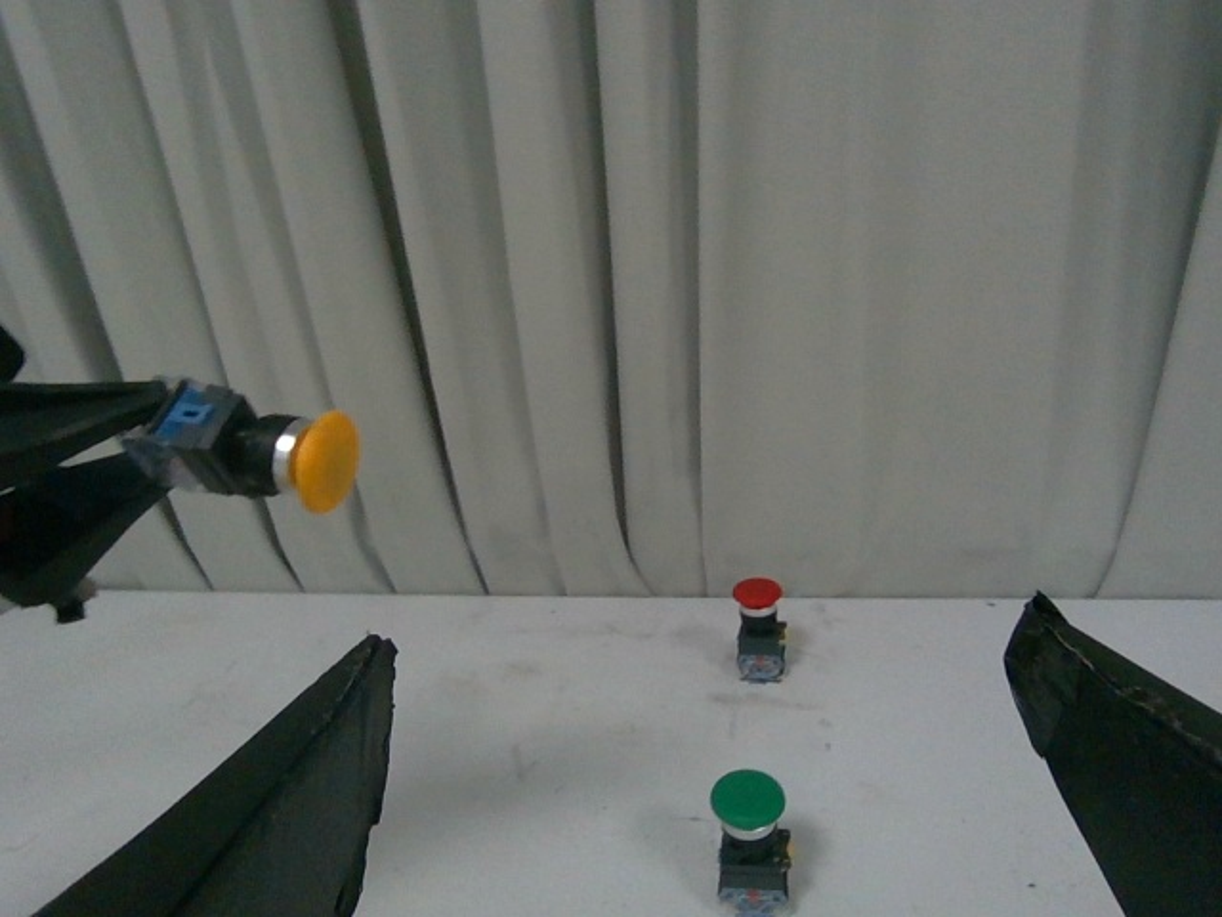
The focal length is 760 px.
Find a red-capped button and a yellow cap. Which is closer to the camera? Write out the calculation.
Red-capped button: at (757, 593), depth ≈ 57.9 cm
Yellow cap: at (325, 459), depth ≈ 25.9 cm
Compare the depths: 25.9 < 57.9
Answer: yellow cap
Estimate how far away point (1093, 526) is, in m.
0.603
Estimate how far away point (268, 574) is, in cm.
84.0
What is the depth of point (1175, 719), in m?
0.075
